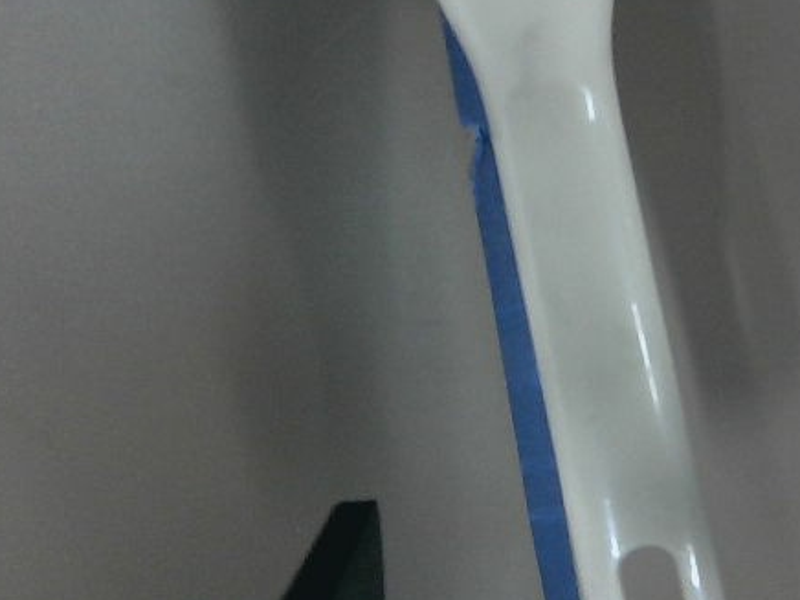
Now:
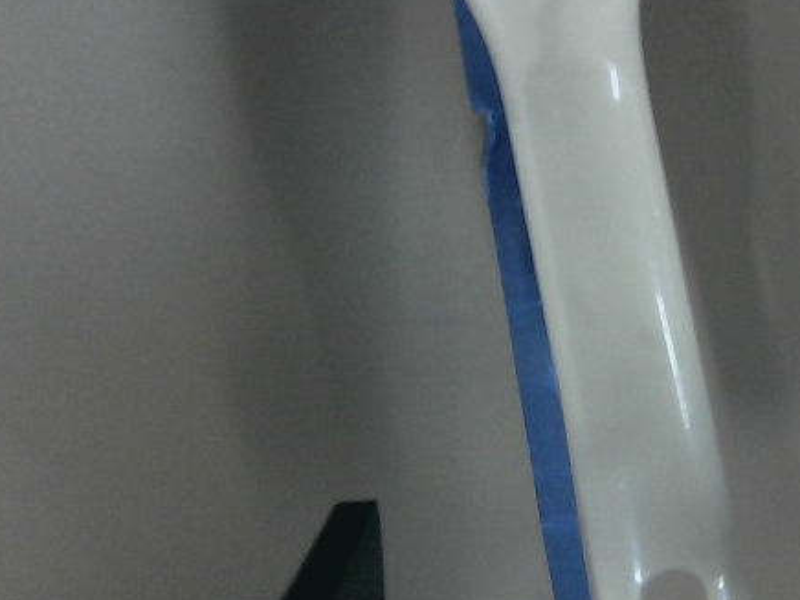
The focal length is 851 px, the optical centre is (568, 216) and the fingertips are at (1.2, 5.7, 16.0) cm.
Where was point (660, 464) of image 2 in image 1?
[633, 445]
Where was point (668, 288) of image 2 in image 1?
[640, 290]
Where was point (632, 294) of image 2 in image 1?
[606, 299]
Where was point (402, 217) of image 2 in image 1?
[395, 225]
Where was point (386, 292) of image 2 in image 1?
[380, 296]
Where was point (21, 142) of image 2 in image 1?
[33, 152]
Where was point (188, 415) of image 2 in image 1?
[188, 415]
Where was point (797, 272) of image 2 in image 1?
[770, 278]
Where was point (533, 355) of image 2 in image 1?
[519, 354]
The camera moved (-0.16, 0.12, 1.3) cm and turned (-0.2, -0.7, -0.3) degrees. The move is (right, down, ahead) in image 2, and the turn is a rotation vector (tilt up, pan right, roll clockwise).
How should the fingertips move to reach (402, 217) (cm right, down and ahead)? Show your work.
In image 1: (395, 225)
Lens distortion: small
Corrected for the turn = (395, 225) rotated by (0.2, 0.7, 0.3) degrees = (406, 221)
Disparity in x = 406 - 402 = 4 px, too small to triangulate
Estimated depth: about 20.0 cm
Right of the camera = (x - centre x) * depth / focal length = (402 - 568) * 20.0 / 851 = -3.9 cm
Down from the camera = (y - centre y) * depth / focal length = (217 - 216) * 20.0 / 851 = 0.0 cm
Offset = (right, down, depth) - fingertips = (-3.9, 0.0, 20.0) - (1.2, 5.7, 16.0) = (-5.1, -5.7, 4.0) cm
Would the fingertips close on that exact spot? no
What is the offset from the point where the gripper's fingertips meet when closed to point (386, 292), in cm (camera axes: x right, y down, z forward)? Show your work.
In image 1: (380, 296)
Lens distortion: small
Corrected for the turn = (380, 296) rotated by (0.2, 0.7, 0.3) degrees = (391, 292)
Disparity in x = 391 - 386 = 5 px, too small to triangulate
Estimated depth: about 20.6 cm
Right of the camera = (x - centre x) * depth / focal length = (386 - 568) * 20.6 / 851 = -4.4 cm
Down from the camera = (y - centre y) * depth / focal length = (292 - 216) * 20.6 / 851 = 1.8 cm
Offset = (right, down, depth) - fingertips = (-4.4, 1.8, 20.6) - (1.2, 5.7, 16.0) = (-5.6, -3.9, 4.6) cm
Would the fingertips close on that exact spot? no
